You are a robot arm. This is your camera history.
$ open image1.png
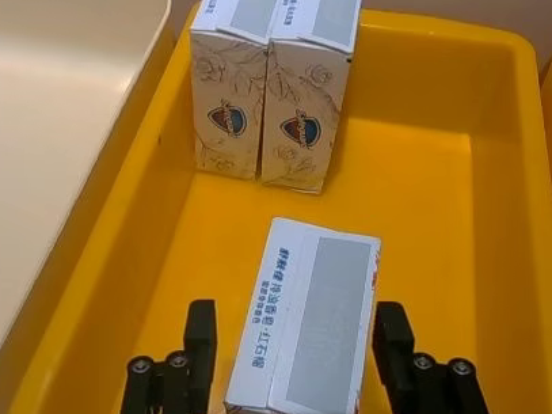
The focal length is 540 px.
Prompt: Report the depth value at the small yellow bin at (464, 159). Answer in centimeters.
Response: 32.2 centimeters

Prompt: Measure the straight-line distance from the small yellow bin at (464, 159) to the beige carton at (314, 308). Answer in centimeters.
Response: 20.6 centimeters

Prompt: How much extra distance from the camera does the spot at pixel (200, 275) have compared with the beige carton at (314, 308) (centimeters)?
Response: 12.2 centimeters

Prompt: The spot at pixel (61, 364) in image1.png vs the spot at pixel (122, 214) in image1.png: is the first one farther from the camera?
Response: no

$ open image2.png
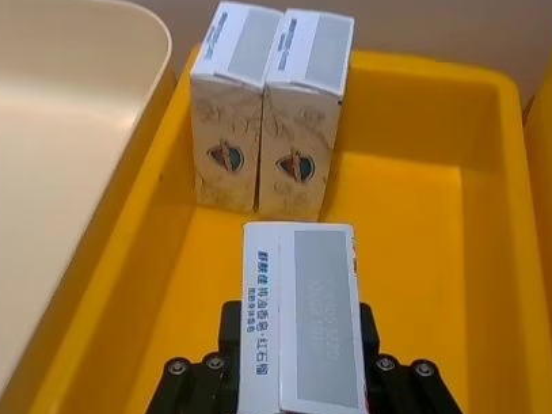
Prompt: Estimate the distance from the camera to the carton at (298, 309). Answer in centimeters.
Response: 15.0 centimeters

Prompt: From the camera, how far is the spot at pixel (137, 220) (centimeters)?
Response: 23.2 centimeters

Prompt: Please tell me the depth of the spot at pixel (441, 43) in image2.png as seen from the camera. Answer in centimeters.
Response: 30.3 centimeters

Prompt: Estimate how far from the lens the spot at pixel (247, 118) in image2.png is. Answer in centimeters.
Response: 25.5 centimeters

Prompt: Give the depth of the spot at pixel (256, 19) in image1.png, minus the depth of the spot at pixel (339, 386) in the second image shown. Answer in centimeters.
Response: 9.1 centimeters

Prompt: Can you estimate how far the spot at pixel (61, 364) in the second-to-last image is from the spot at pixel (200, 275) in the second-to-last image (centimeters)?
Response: 10.5 centimeters

